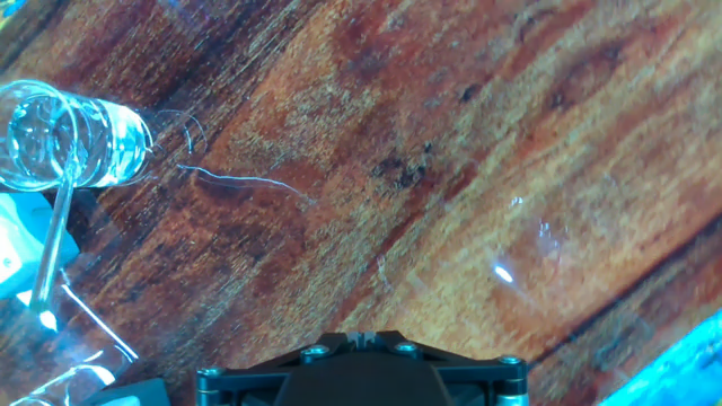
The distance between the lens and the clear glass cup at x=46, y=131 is 430 millimetres.
